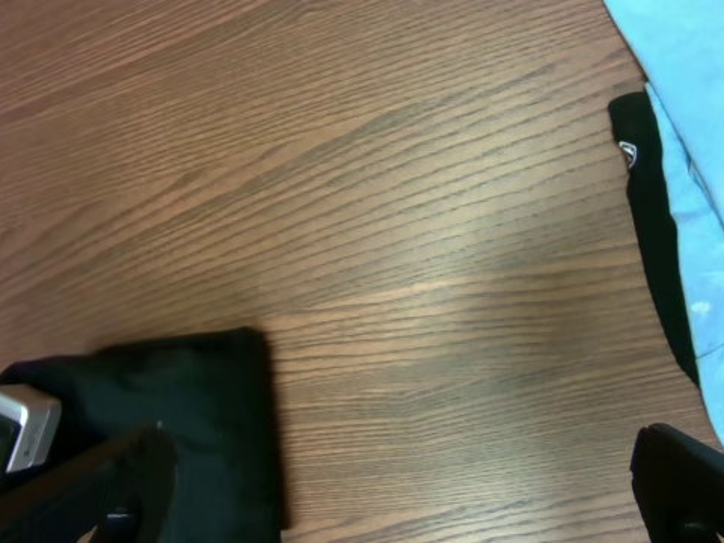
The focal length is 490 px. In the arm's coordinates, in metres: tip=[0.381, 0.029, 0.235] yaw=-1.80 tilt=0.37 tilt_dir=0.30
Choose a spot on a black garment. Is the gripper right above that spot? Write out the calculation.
Black garment: at (629, 107)
Going straight down, the gripper lands at: (473, 284)
Gap right in the image: about 0.090 m
Gap up in the image: about 0.111 m
Image right, in the arm's axes = (cos(yaw), sin(yaw)) = (cos(-1.80), sin(-1.80)) = (-0.227, -0.974)
Image up, in the arm's axes = (-sin(yaw), cos(yaw)) = (0.974, -0.227)
Move = gap right * image right + gap up * image up = 0.090 * (-0.227, -0.974) + 0.111 * (0.974, -0.227) = (0.088, -0.113) m
Target = tip + move = (0.381, 0.029) + (0.088, -0.113) = (0.469, -0.084) m
Length of the move = sqrt(0.088^2 + (-0.113)^2) = 0.143 m
Lined up (within 0.02 m)? 0.143 >= 0.02, so no
